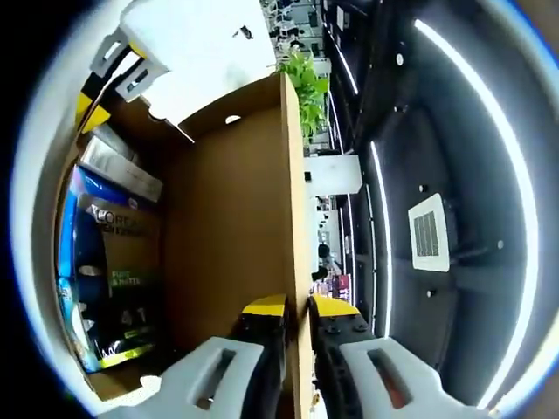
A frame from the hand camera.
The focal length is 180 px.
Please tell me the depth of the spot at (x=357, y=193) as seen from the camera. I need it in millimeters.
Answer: 5388 millimeters
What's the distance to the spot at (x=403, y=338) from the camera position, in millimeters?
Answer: 2452 millimeters
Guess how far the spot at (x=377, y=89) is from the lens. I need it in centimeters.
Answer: 318.2 centimeters
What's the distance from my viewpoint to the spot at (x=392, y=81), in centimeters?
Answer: 253.4 centimeters
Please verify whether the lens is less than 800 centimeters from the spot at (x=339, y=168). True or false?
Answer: True
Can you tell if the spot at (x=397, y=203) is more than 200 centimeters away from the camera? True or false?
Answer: True
